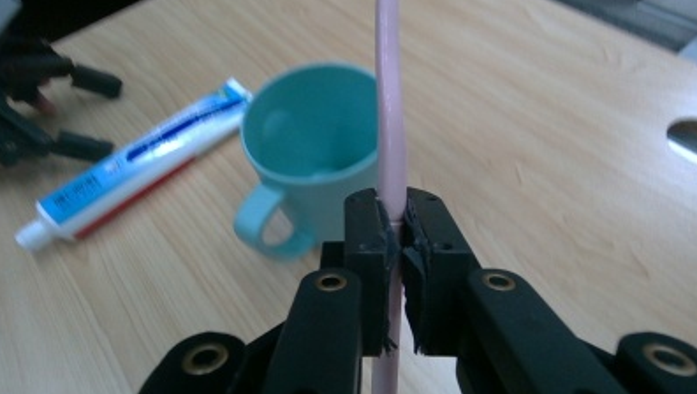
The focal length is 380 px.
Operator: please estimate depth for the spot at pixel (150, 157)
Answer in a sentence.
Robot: The scene depth at the spot at pixel (150, 157) is 30.6cm.
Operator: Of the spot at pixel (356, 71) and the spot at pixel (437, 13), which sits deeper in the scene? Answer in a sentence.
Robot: Of the spot at pixel (356, 71) and the spot at pixel (437, 13), the one farther from the camera is the spot at pixel (437, 13).
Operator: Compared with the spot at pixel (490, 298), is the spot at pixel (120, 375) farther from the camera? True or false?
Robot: True.
